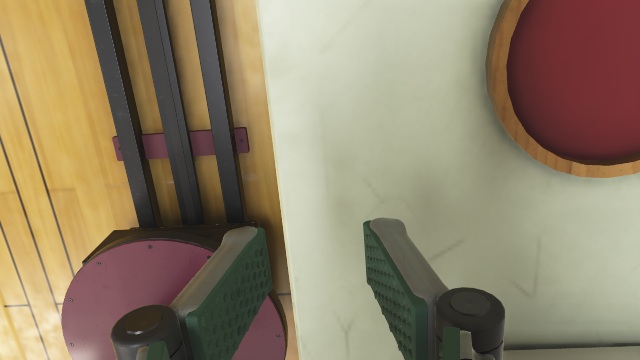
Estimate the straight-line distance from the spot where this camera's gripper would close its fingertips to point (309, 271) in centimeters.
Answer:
14.3

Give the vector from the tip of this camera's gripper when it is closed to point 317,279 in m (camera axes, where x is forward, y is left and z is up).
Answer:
(0.142, 0.000, -0.034)

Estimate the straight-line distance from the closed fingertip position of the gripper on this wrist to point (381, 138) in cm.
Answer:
12.5

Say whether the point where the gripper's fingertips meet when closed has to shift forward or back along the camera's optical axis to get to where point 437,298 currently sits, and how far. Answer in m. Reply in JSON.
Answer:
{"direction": "back", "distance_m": 0.042}

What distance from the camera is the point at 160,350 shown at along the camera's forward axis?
0.106 metres

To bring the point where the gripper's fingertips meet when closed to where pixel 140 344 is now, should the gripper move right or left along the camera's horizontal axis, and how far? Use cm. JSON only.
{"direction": "left", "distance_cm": 4.0}

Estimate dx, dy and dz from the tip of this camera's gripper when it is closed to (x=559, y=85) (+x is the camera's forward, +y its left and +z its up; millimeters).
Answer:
(89, -127, 79)

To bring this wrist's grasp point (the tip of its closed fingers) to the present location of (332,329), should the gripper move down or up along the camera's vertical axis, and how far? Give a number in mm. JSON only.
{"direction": "down", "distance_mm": 70}

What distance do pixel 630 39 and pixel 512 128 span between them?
71 millimetres

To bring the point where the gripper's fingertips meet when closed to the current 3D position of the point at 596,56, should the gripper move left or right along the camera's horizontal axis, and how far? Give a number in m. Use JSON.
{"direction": "right", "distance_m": 0.143}

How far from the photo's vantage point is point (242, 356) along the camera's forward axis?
3.215 feet

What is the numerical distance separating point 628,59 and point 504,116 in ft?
0.223

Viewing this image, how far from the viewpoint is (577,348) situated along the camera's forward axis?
11.88 inches

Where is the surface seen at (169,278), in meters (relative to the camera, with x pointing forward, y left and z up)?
(0.919, 0.296, -0.194)

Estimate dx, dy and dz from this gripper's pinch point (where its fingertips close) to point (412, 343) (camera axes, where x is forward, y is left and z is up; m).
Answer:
(-0.037, -0.025, -0.012)

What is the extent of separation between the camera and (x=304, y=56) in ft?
0.815

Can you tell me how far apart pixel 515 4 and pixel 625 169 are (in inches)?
4.27

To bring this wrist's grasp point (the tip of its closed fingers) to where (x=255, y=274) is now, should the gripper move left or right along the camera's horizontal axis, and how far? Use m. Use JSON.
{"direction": "left", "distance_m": 0.020}

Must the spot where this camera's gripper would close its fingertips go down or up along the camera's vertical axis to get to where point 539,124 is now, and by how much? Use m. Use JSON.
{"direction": "up", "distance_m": 0.060}

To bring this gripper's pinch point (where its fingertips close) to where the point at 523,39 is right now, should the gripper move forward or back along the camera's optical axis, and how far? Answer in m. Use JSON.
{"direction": "forward", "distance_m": 0.082}
